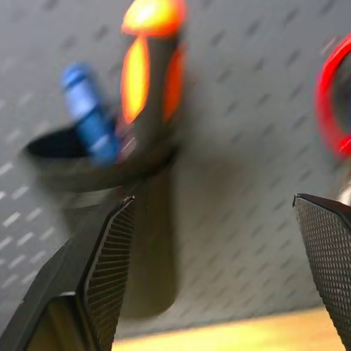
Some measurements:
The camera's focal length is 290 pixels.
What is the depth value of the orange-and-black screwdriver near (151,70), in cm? 12.3 cm
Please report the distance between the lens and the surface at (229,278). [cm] 31.0 cm
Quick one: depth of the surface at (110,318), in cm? 7.3 cm
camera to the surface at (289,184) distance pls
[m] 0.240 m
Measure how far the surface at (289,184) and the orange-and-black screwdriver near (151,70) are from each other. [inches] 6.6 in
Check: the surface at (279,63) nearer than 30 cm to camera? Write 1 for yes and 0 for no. 1
